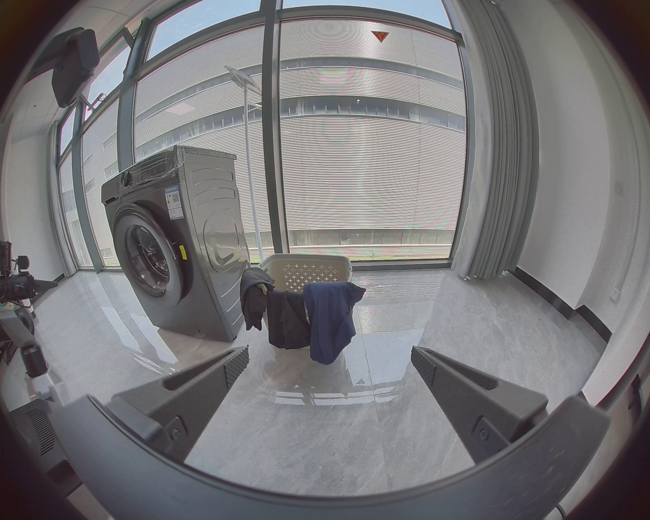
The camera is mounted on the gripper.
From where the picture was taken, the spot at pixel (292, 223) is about 130.5 centimeters away.
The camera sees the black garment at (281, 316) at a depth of 58.8 centimeters.
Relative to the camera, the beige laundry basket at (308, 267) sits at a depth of 82.5 centimeters.
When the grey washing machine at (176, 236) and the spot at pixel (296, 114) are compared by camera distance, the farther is the spot at pixel (296, 114).
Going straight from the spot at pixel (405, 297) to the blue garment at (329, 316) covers 71.3 centimeters.
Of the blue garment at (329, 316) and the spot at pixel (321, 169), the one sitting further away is the spot at pixel (321, 169).
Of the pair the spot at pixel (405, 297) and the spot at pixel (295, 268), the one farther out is the spot at pixel (405, 297).
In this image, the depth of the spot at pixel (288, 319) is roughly 57.5 centimeters.
